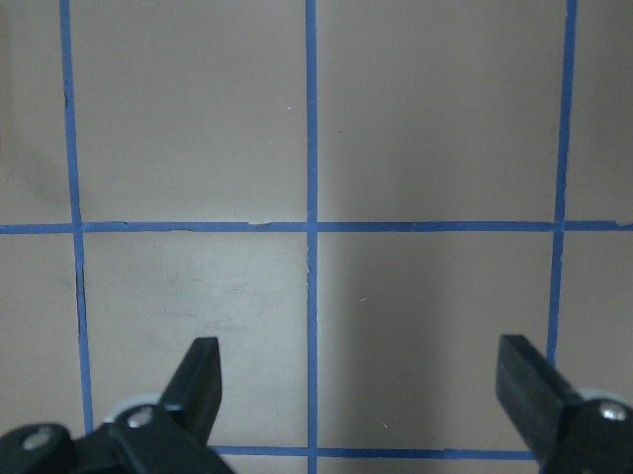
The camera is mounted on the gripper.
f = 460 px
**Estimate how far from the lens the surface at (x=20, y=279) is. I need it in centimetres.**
Roughly 48.2 centimetres.

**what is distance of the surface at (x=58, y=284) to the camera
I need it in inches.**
Roughly 18.9 inches.

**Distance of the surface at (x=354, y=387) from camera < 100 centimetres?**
Yep.

